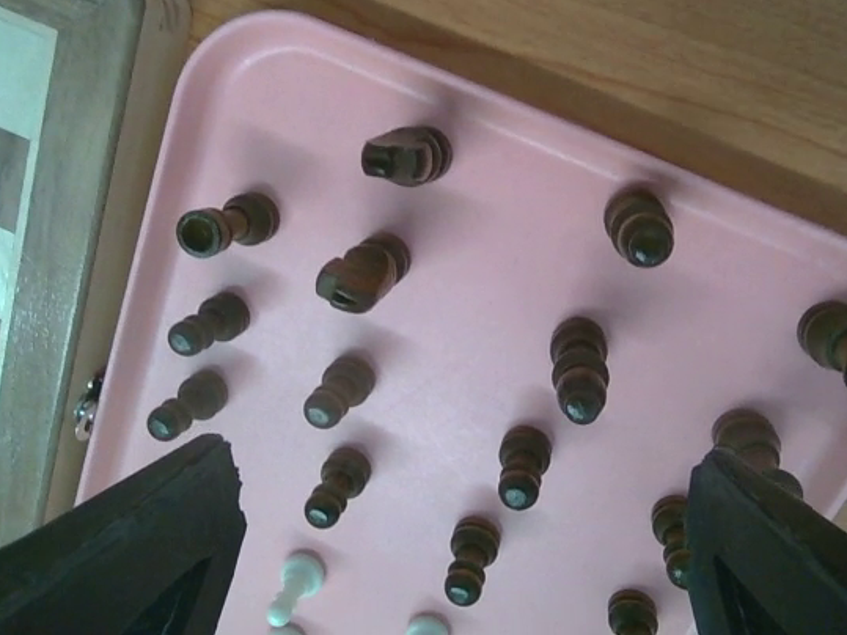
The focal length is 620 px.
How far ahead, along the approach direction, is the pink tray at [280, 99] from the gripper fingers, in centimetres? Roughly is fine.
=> Ignoring sideways offset, the pink tray at [280, 99] is ahead of the fingertips along the tool axis by 12 cm.
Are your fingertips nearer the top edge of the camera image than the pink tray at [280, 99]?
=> No.
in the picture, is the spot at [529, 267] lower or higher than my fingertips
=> In the picture, the spot at [529, 267] appears higher than the fingertips.
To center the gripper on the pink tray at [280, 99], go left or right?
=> With the gripper as reference, the pink tray at [280, 99] sits to the left.
